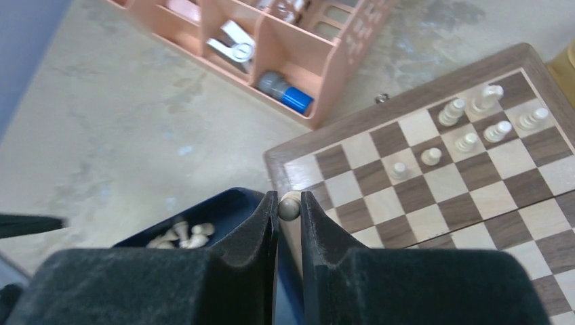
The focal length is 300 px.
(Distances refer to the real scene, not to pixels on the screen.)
Measure the straight-line distance from the point at <299, 99> to the point at <365, 26>.
Answer:
101 millimetres
Estimate how far from the lens the point at <365, 26> is.
Answer:
305 millimetres
Camera distance of the point at <299, 99>?
Answer:
325 millimetres
Estimate the real-world distance between the point at <486, 98> and the point at <279, 306>.
Answer:
286 millimetres
